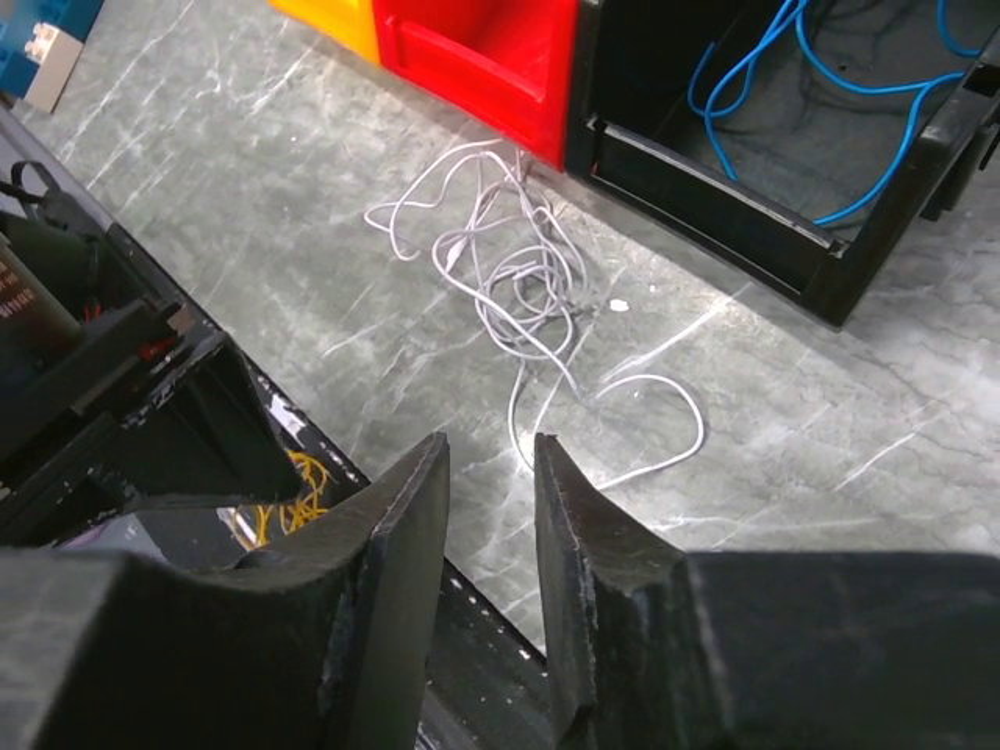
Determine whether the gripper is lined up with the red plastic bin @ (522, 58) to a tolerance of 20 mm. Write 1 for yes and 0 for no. 1
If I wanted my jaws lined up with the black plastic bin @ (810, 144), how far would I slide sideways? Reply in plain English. About 117 mm to the right, I think.
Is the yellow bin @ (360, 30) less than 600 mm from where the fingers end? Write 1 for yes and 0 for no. 1
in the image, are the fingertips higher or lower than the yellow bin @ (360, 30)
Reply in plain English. The fingertips are lower in the image.
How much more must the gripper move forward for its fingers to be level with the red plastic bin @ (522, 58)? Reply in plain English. 226 mm forward.
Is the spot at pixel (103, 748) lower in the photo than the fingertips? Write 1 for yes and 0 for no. 1.
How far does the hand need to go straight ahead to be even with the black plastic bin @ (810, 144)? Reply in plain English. Looks like 134 mm.
